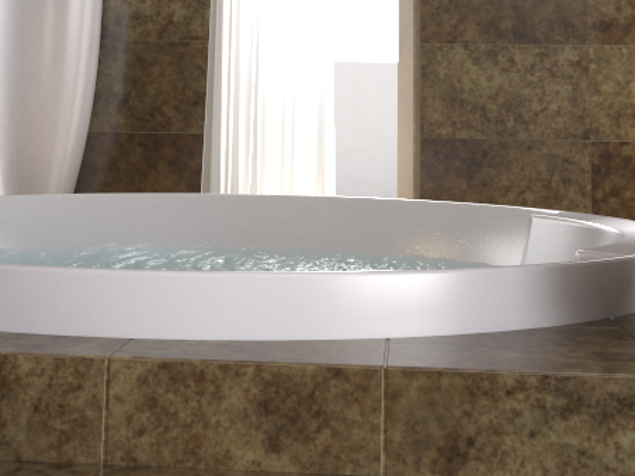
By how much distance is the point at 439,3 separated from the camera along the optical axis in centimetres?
463

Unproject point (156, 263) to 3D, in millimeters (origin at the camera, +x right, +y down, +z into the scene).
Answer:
(-372, 53, 2908)

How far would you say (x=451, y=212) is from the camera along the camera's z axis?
3196mm

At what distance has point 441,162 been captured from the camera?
4683 mm

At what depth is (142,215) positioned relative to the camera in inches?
130

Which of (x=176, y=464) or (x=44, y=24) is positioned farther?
(x=44, y=24)

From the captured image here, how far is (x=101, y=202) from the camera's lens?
328cm

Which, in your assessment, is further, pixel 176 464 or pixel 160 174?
pixel 160 174

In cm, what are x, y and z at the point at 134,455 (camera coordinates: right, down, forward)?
(-22, 25, 156)

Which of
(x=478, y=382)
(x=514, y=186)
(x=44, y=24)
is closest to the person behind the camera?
(x=478, y=382)

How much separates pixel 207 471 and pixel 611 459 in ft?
1.54

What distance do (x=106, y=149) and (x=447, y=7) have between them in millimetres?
1434

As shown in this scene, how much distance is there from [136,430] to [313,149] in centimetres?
321

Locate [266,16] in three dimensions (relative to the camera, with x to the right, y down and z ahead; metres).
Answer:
(-0.20, -0.84, 4.64)

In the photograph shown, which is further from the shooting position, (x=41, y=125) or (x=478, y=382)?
(x=41, y=125)

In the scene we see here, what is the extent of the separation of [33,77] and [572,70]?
6.59ft

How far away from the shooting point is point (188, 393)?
154cm

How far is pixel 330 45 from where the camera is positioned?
4.67 meters

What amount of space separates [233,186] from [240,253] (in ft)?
5.22

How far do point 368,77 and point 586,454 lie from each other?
19.1ft

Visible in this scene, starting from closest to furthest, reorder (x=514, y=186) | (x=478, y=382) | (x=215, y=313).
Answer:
(x=478, y=382), (x=215, y=313), (x=514, y=186)

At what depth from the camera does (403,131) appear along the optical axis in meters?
4.78

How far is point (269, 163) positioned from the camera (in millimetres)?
4695
